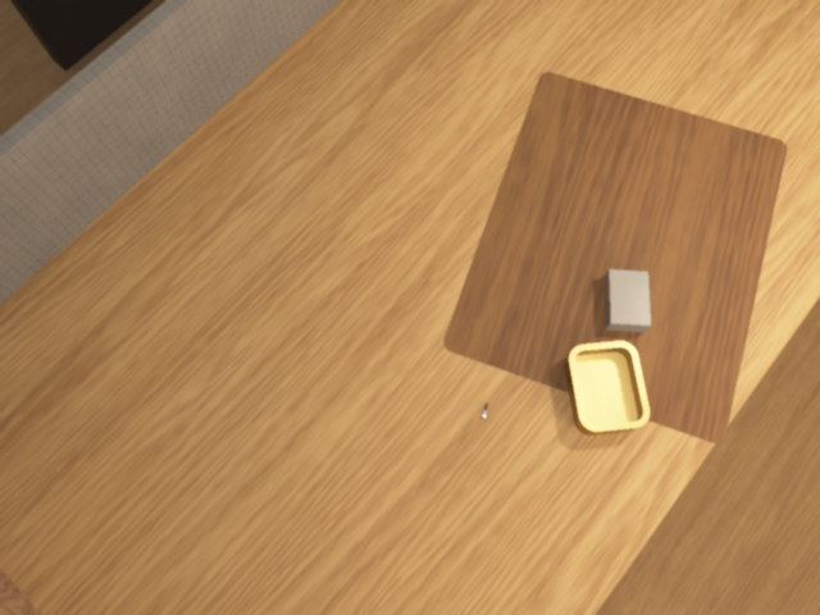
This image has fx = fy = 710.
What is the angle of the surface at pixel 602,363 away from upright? 90 deg
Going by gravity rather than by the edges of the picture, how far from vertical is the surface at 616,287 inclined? 89 deg
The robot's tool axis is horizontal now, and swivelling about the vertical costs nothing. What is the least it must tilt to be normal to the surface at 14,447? 90 deg
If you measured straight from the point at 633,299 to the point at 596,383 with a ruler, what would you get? 11.5 centimeters
